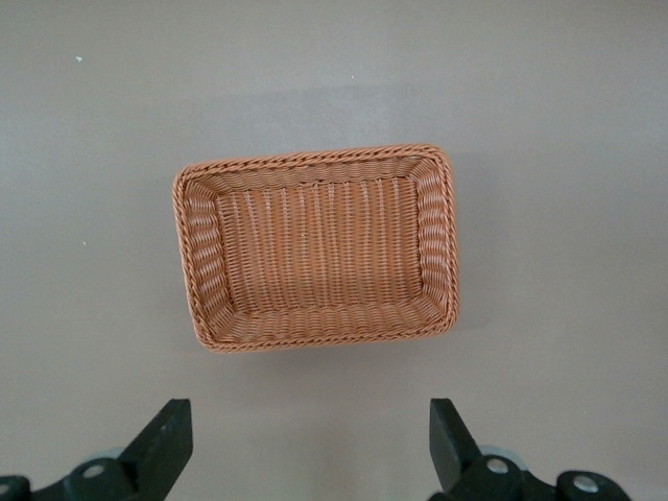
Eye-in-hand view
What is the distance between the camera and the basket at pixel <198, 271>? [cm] about 51.3 cm
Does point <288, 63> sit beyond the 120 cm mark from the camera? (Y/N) N
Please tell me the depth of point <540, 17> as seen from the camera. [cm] about 51.4 cm
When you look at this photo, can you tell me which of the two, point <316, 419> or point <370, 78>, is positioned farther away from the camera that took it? point <316, 419>
